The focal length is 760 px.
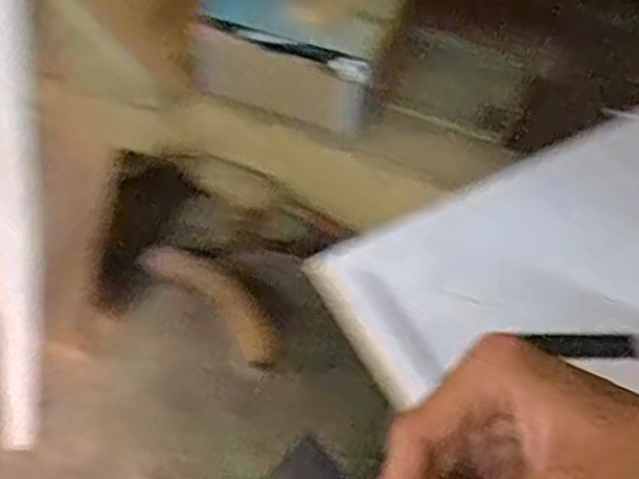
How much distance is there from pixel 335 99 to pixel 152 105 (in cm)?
29.9

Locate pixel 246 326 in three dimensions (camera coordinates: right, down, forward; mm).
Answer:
(-101, 120, 1040)

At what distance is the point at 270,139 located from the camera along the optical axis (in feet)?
3.652

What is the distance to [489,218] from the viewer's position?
2.270ft

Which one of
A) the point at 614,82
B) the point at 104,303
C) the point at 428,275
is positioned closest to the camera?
the point at 428,275

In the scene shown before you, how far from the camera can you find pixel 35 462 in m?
1.417

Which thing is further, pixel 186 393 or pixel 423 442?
pixel 186 393

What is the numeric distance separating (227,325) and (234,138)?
28.7 centimetres

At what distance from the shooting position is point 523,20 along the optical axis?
86.0 centimetres

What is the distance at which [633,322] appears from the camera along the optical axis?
2.127ft

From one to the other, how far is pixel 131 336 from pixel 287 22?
86.1cm

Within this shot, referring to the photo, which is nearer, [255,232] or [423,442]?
[423,442]

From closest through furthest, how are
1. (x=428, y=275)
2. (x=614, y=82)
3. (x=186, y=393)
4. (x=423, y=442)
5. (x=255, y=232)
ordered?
(x=423, y=442) < (x=428, y=275) < (x=614, y=82) < (x=186, y=393) < (x=255, y=232)

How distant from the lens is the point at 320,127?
1063 millimetres

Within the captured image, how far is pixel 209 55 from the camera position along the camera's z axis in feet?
3.412

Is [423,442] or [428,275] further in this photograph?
[428,275]

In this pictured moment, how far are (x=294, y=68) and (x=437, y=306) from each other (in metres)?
0.472

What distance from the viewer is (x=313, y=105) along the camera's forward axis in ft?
3.403

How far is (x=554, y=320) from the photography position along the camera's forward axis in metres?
0.651

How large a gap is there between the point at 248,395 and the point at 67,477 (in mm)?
626

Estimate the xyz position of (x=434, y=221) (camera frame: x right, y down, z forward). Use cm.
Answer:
(10.3, -1.6, 68.6)

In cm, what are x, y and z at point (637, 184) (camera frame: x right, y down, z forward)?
(29.7, -5.1, 72.8)
